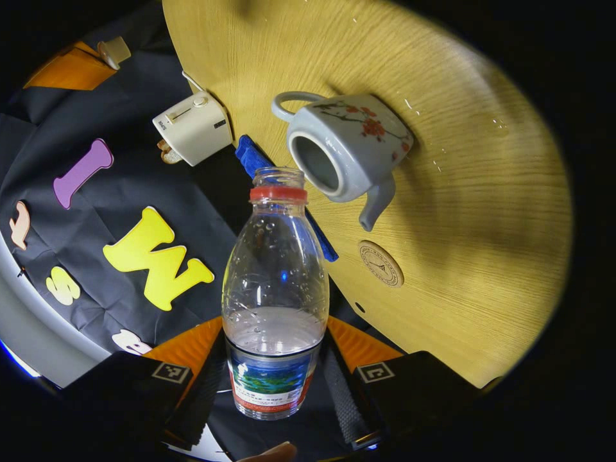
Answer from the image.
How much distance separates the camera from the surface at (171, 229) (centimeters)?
47 centimeters.

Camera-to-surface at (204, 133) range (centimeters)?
Approximately 37 centimeters.

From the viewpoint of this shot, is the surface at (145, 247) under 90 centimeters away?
yep

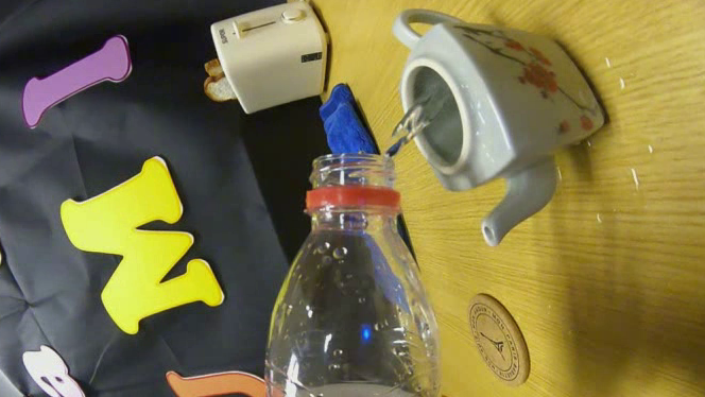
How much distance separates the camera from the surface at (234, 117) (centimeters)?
54 centimeters.

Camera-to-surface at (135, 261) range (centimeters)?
Approximately 52 centimeters.

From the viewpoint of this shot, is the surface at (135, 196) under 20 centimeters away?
nope

